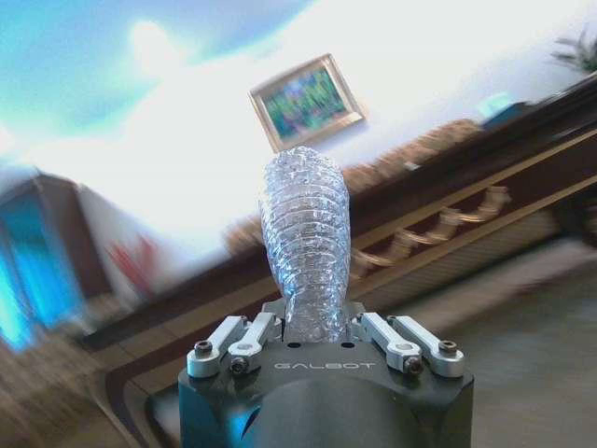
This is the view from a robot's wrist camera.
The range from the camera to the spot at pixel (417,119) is 2.73 m.
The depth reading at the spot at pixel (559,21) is 2.55 m.
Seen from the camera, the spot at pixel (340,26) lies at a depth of 2.79 m.
